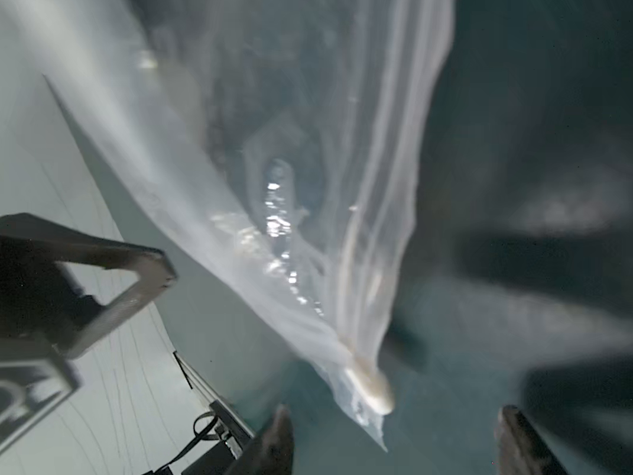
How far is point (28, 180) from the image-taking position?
2.075 feet

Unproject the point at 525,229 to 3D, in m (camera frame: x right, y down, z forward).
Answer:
(0.040, -0.001, 0.071)

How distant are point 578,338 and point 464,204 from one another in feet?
0.108

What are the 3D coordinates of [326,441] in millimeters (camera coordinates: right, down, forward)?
(8, 105, 230)

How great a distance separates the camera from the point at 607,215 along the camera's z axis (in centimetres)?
5.8

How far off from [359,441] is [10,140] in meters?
0.643

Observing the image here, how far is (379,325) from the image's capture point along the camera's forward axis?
12.9 cm

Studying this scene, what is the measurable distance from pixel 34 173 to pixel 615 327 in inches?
28.85

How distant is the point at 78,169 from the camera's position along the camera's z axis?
0.665 m

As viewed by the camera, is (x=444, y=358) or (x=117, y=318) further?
(x=117, y=318)

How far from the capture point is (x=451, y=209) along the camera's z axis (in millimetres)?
84

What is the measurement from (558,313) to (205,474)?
488 mm

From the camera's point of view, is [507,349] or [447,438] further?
[447,438]

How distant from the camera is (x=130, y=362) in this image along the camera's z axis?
72.0 cm

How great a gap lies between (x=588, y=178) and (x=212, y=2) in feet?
0.344

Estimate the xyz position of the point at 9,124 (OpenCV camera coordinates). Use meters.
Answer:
(-0.411, -0.147, 0.607)

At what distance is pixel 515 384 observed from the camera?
91 mm

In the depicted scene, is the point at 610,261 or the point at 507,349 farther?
the point at 507,349

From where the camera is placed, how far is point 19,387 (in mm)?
152

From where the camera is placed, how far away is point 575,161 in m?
0.058

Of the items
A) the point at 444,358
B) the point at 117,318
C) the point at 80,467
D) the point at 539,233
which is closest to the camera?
the point at 539,233

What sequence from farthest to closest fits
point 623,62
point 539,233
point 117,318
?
point 117,318 > point 539,233 > point 623,62
